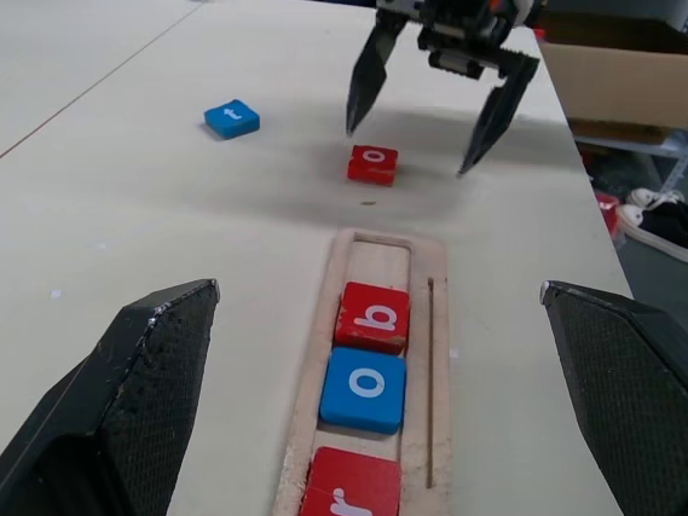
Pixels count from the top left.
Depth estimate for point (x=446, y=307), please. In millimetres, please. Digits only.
232

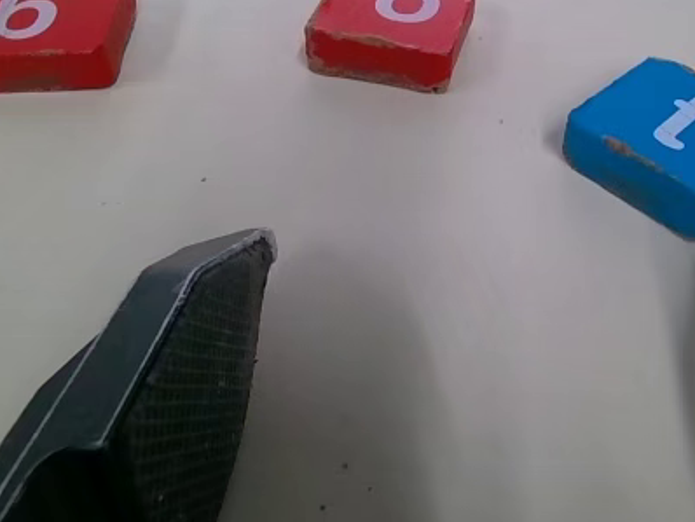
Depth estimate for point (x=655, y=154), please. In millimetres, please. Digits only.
112

